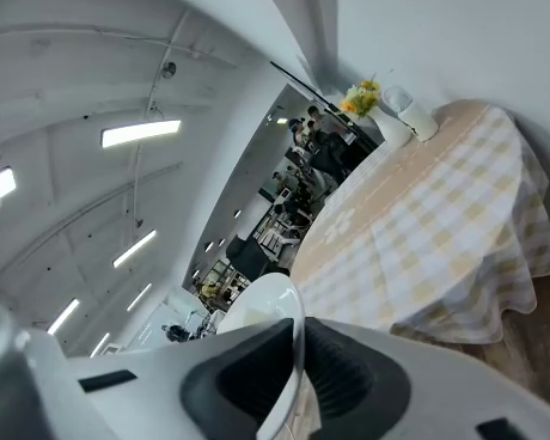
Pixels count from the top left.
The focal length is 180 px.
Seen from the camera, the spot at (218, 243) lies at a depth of 481 centimeters.
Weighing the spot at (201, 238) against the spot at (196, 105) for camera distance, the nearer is the spot at (196, 105).
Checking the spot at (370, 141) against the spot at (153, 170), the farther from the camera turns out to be the spot at (153, 170).
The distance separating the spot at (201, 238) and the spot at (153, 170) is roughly 218 centimeters.
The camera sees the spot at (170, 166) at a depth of 372 centimeters.
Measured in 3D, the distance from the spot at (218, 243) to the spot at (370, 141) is 443 centimeters.
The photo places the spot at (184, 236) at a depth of 486 centimeters.
